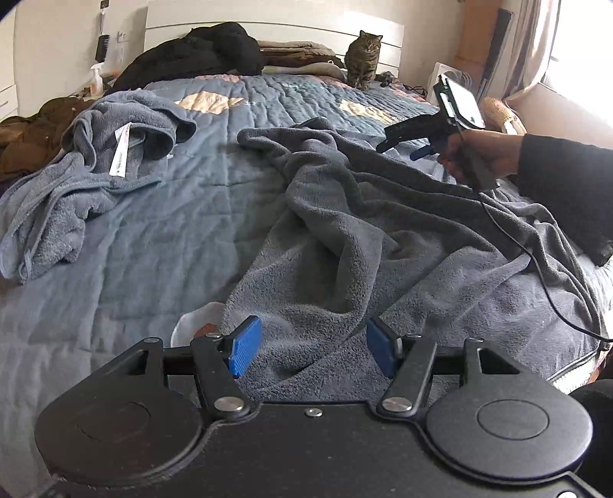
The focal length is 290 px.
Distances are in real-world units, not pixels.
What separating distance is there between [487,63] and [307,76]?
143.7 cm

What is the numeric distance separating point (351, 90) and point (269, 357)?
4.163ft

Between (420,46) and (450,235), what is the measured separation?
6.756ft

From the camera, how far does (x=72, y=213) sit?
0.229 meters

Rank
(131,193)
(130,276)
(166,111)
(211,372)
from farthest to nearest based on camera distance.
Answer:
1. (166,111)
2. (131,193)
3. (130,276)
4. (211,372)

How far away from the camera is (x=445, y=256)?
12.83 inches

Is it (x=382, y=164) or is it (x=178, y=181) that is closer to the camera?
(x=178, y=181)

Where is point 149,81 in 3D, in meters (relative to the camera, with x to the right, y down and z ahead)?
(-0.761, -0.792, 0.983)

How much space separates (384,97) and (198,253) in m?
1.206

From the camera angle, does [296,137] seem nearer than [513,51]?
Yes

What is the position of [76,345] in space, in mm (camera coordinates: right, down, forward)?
(-205, 80, 174)

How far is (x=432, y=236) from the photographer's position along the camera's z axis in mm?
349

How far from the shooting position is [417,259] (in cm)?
30.7

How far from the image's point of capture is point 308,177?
353mm

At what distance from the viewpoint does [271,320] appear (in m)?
0.216

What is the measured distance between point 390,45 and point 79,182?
2068 millimetres

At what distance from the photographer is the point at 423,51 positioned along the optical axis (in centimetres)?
163.8

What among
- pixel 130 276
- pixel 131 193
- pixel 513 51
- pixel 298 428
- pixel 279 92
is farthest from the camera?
pixel 513 51

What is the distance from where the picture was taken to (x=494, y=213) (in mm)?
342

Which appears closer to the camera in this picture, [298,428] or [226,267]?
[298,428]

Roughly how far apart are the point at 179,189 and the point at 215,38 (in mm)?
1240

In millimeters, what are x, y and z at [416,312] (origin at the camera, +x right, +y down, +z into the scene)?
(88, 51, 233)

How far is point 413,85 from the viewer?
5.913ft
